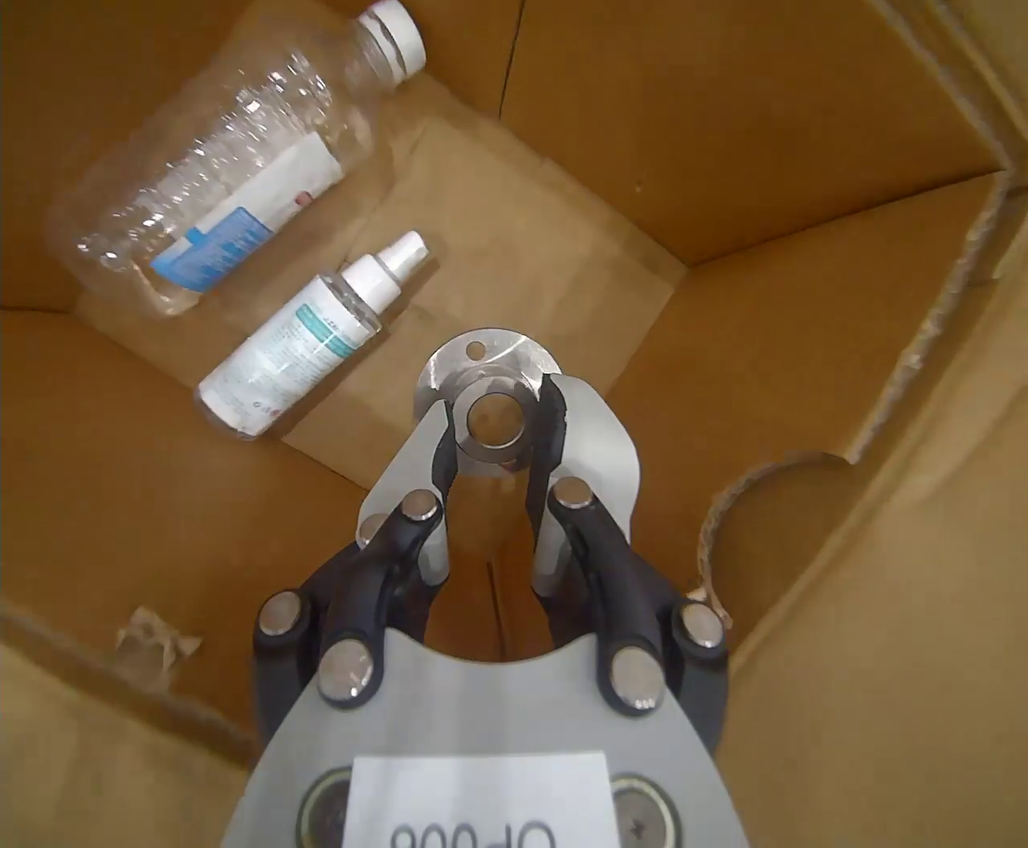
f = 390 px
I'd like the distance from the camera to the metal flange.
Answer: 5.2 in
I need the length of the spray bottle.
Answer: 5.4 in
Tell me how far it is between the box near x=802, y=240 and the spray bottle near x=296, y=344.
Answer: 9.0 in
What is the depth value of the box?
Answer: 5.7 in
